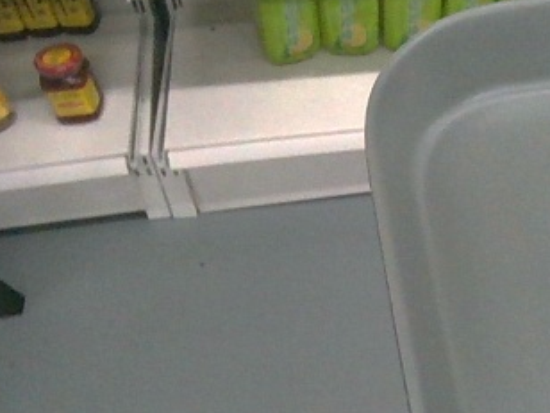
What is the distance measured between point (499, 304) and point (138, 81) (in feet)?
4.13

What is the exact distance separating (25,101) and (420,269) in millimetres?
1280

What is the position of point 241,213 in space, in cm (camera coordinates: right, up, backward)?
(-5.9, -1.4, -133.6)

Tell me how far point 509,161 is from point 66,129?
3.861 ft

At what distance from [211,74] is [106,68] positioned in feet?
0.62

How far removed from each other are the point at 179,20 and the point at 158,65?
0.11 m

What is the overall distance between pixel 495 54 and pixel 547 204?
3.5 centimetres

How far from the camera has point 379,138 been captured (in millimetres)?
133

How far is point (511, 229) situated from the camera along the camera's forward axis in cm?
12.8

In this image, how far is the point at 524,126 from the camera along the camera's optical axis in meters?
0.14

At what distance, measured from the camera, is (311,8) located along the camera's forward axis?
1.24m

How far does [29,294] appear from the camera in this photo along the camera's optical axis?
126.4cm

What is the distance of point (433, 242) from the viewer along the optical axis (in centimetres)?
12.9

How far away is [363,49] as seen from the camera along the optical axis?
50.60 inches

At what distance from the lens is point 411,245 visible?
12.2 centimetres

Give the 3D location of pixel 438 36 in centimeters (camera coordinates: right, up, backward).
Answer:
(3.2, 3.4, -14.6)

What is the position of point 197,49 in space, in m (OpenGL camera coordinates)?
(-0.134, 0.276, -1.368)

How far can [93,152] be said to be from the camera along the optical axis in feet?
3.95
